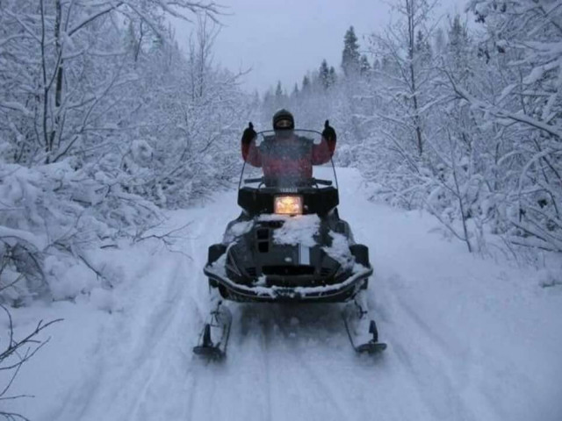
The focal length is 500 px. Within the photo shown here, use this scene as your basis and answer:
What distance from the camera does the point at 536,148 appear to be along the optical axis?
17.4 ft

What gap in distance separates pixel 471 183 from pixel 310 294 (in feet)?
10.9

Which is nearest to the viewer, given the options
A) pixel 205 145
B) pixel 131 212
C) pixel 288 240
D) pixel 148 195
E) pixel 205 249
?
pixel 288 240

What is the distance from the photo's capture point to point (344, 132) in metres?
36.7

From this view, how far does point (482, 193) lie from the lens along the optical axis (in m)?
5.70

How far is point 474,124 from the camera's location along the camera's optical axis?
816cm

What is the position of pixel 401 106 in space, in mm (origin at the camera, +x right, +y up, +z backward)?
(2880, 2482, -11898)

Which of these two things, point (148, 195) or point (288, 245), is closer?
point (288, 245)

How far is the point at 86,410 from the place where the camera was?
304cm

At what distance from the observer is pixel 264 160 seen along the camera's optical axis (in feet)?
18.4

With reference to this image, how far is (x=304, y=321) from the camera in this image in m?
4.64

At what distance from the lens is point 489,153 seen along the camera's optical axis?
7617 mm

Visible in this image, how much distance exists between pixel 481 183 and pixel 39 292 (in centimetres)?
505

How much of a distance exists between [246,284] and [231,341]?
1.69ft

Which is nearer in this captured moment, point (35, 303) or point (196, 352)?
point (196, 352)

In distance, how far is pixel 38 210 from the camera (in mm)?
4469

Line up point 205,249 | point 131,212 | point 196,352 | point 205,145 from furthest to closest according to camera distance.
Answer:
point 205,145, point 205,249, point 131,212, point 196,352

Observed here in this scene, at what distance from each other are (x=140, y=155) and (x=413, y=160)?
6550 millimetres

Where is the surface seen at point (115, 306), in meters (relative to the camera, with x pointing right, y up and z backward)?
(-1.52, -0.88, -4.59)

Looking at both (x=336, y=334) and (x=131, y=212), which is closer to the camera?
(x=336, y=334)

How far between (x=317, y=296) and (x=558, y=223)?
2466 mm

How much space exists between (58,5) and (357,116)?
24.6ft

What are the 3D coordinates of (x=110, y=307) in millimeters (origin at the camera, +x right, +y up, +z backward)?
(-1554, -883, -4539)
